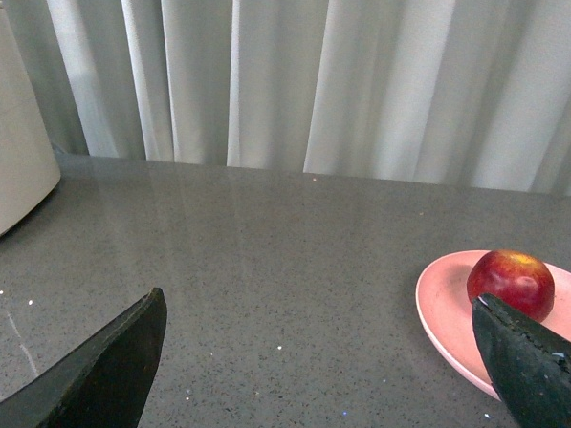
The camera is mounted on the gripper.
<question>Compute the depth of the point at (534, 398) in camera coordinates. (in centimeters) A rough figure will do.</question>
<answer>around 8 cm</answer>
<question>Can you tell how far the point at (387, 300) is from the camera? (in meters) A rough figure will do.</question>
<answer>around 0.45 m</answer>
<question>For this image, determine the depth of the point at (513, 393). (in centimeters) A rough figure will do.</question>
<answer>around 8 cm</answer>
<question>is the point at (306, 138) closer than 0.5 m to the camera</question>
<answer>no</answer>
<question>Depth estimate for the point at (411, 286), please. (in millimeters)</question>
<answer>around 468 mm</answer>
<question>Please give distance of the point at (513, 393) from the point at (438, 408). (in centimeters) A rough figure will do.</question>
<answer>around 29 cm</answer>
